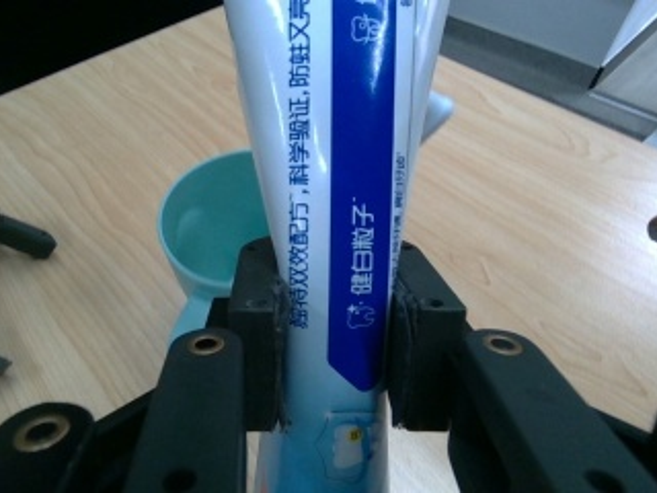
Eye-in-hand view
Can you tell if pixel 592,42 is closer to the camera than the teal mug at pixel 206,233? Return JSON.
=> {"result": false}
